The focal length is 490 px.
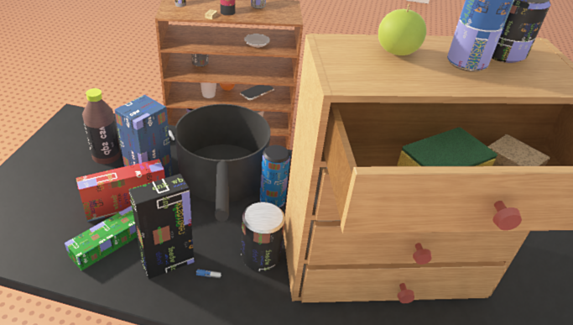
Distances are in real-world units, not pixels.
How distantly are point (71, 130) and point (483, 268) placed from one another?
94.3cm

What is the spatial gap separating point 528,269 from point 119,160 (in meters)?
0.872

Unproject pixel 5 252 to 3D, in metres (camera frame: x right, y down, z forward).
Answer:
(-0.516, 0.165, 0.868)

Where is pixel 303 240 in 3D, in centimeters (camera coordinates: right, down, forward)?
(2.5, 11.9, 74.4)

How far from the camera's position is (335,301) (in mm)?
838

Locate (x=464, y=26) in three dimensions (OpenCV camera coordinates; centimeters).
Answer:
(22.1, -16.9, 62.2)

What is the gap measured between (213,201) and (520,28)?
0.636 m

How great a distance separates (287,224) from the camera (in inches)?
35.65

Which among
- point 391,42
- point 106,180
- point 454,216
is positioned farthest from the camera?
point 106,180

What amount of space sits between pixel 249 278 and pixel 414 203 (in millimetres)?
433

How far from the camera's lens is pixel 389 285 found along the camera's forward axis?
821mm

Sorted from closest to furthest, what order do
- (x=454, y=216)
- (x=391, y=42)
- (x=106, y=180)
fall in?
(x=454, y=216) → (x=391, y=42) → (x=106, y=180)

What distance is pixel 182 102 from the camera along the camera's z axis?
7.125 feet

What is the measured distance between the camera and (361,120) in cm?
65.4

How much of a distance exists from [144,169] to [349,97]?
510 mm

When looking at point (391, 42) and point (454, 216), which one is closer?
point (454, 216)

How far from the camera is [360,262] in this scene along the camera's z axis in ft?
2.539

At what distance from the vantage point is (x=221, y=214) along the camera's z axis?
799 millimetres

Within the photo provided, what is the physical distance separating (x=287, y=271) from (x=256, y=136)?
13.51 inches

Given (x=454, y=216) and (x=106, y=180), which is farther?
(x=106, y=180)

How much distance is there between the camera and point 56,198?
0.982 metres

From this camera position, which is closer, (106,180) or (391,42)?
(391,42)

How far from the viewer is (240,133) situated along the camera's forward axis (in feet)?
3.712
